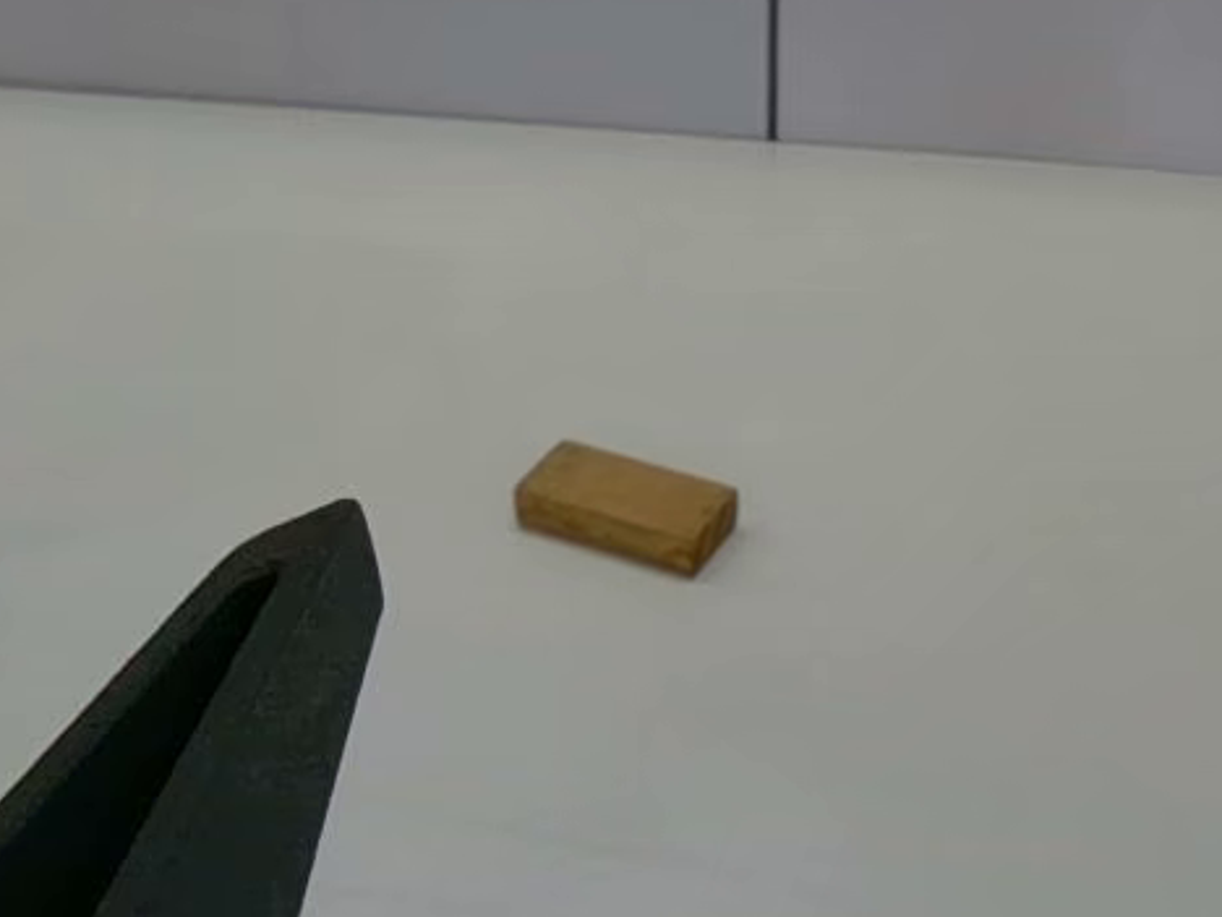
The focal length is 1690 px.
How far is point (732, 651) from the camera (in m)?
0.450
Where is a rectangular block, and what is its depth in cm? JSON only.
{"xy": [601, 500], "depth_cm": 47.6}
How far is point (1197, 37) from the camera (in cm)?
64.4
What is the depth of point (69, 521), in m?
0.482
